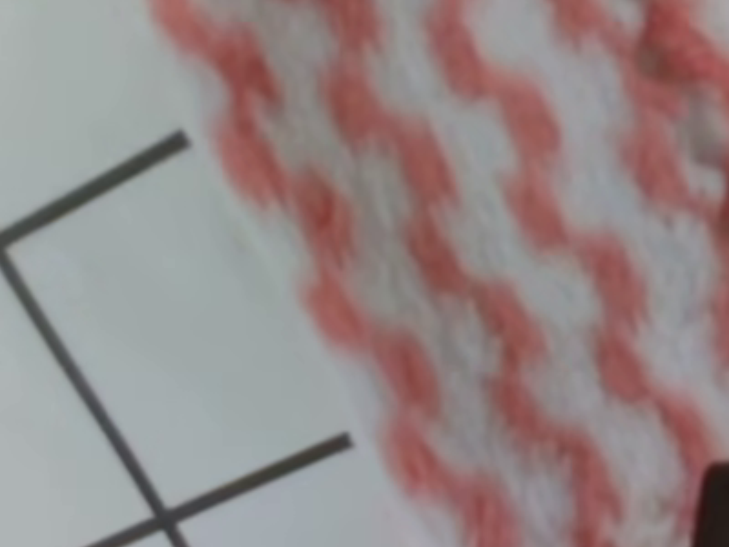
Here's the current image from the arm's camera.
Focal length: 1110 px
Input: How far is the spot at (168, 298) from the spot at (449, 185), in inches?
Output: 1.9
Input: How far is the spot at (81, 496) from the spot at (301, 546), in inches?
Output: 1.4
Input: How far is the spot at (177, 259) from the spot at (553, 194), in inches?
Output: 2.2
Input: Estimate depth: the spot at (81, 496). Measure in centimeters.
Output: 17.7
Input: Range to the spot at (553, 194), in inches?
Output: 5.6
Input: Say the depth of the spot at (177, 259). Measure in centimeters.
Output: 16.1
